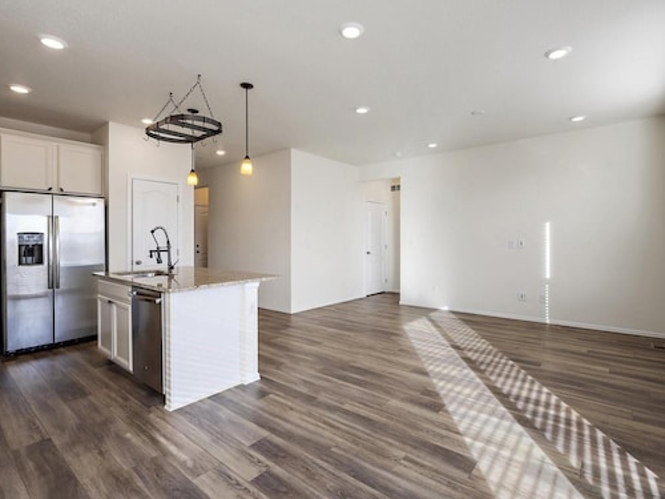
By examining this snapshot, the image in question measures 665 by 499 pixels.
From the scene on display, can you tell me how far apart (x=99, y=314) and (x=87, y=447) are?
1.85 metres

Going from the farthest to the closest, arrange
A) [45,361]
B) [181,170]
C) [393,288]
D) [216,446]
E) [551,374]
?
[393,288]
[181,170]
[45,361]
[551,374]
[216,446]

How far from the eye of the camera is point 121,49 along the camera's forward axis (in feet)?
9.43

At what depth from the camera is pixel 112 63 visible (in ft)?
10.2

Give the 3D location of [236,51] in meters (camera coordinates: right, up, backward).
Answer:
(-0.78, 1.61, -2.87)

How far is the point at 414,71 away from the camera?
124 inches

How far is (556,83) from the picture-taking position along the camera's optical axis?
337 cm

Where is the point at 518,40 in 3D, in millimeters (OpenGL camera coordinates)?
(1428, 1606, -2633)

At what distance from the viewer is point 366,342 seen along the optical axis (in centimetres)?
433

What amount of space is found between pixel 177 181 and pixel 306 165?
6.83ft

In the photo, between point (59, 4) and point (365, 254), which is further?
point (365, 254)

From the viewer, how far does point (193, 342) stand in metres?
2.87

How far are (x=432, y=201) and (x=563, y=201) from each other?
2.04 meters

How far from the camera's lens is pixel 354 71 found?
3168mm

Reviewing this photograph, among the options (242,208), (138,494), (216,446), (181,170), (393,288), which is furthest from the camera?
(393,288)

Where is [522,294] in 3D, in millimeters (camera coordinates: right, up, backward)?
(2941, -694, -5410)

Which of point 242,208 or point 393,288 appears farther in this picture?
point 393,288

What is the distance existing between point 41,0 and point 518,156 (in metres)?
5.65

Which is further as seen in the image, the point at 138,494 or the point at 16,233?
the point at 16,233

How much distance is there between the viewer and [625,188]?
178 inches

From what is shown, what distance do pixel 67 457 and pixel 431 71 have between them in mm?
3865

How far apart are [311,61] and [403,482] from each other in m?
3.09

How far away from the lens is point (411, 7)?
2268 mm
